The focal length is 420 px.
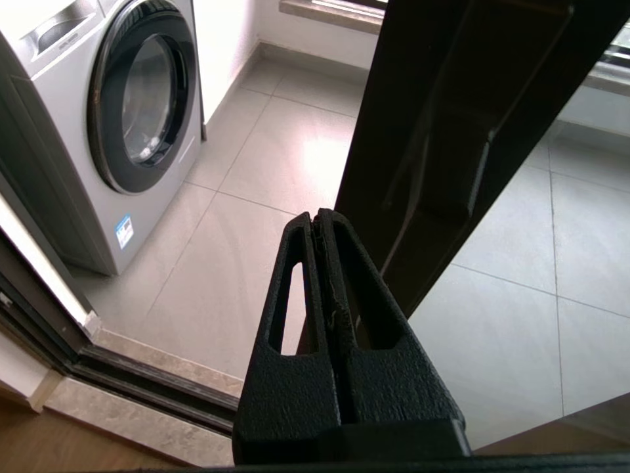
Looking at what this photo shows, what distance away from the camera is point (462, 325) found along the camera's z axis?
1.52 meters

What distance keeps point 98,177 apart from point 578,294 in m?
1.69

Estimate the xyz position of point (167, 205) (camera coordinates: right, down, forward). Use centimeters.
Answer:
(-54.3, -11.1, 151.2)

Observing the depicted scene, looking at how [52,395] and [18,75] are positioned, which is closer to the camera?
[18,75]

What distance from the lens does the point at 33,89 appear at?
750 millimetres

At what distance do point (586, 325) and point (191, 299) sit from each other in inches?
55.38

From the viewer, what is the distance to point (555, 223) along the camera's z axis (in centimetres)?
180.8

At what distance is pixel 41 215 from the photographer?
116.1 centimetres

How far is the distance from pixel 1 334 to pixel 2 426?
0.36 meters

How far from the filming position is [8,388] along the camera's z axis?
973 mm

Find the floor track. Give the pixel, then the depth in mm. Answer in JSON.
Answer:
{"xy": [155, 388], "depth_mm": 1173}

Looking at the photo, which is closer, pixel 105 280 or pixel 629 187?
pixel 105 280

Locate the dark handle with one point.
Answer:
(443, 165)

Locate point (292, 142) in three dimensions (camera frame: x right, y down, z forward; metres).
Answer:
(-0.104, -0.411, 1.851)

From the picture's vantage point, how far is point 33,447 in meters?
1.04

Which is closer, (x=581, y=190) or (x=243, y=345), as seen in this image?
(x=243, y=345)

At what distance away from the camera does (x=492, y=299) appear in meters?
1.59

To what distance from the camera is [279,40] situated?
82.96 inches

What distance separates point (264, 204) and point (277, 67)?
83.2 cm
